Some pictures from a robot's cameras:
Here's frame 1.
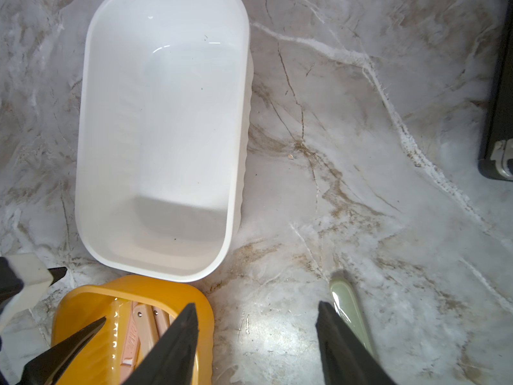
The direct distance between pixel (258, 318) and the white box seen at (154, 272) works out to 121 millimeters.
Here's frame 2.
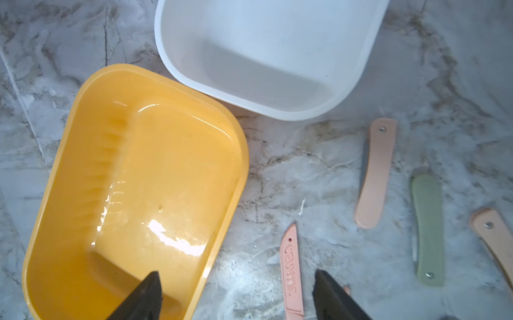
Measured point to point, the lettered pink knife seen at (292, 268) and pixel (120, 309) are 186 millimeters apart.
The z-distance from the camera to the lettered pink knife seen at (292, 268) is 222 millimeters.
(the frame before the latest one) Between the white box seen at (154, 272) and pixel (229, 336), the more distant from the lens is pixel (229, 336).
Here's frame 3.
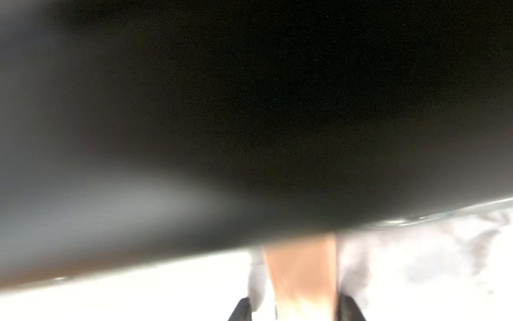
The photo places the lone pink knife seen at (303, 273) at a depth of 92 millimeters.
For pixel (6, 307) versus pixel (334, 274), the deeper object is pixel (6, 307).
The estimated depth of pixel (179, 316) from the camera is 110 millimeters.
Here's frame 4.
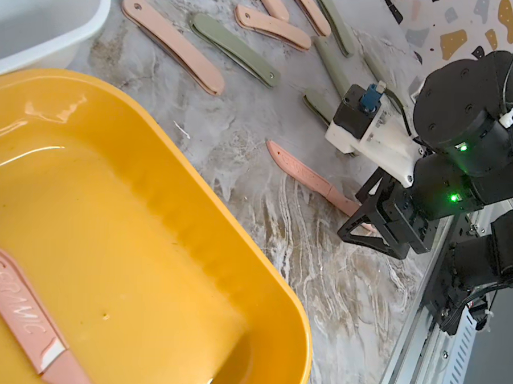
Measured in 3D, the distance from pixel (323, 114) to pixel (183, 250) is 235 millimeters.
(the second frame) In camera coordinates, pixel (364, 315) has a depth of 71 millimeters.
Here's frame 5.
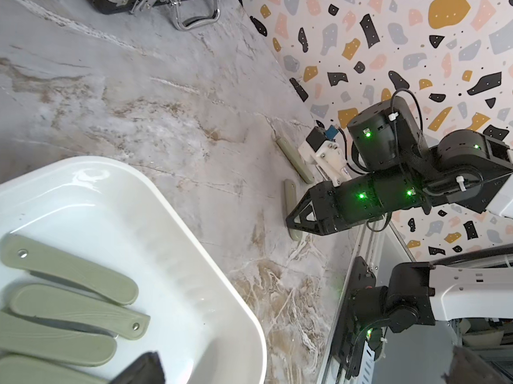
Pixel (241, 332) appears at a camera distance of 301 millimeters.
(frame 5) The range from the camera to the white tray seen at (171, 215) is 275 millimeters.
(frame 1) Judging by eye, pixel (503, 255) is 192 millimeters from the camera.
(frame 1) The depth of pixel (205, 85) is 253 millimeters.
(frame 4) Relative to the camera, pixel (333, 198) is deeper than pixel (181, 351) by 135 millimeters.
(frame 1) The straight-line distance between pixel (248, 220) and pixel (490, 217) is 228 millimeters.
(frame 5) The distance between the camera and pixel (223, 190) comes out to 408 millimeters.
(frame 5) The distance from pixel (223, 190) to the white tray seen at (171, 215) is 139 millimeters.
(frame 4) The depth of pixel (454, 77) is 248 millimeters.
